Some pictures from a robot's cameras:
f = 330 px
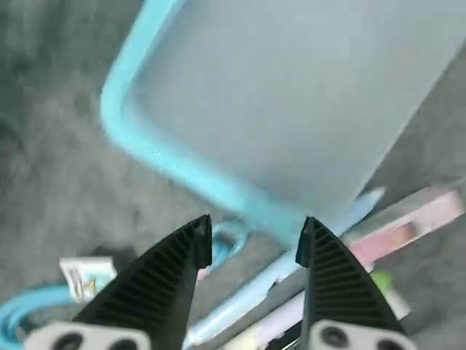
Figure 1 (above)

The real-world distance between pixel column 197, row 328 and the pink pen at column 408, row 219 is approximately 0.131 m.
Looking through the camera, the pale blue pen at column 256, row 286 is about 0.187 m away.
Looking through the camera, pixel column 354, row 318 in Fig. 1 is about 0.081 m away.
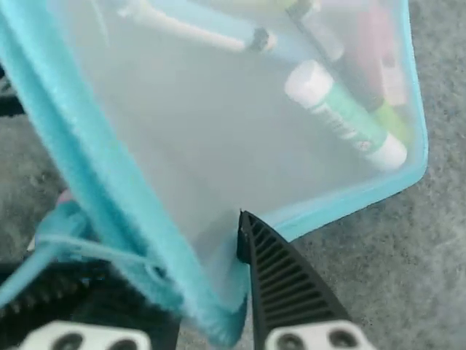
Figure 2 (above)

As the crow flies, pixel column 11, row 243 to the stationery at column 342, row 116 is 0.188 m.
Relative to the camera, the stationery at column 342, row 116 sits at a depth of 0.176 m.
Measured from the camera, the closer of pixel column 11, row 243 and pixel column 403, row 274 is pixel column 11, row 243.
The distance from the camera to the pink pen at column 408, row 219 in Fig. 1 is 0.171 m.
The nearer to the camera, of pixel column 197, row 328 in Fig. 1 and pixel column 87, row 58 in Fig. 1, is pixel column 87, row 58 in Fig. 1.
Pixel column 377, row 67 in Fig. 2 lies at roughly 0.208 m from the camera.
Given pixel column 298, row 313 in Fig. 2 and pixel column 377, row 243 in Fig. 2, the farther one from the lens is pixel column 377, row 243 in Fig. 2.
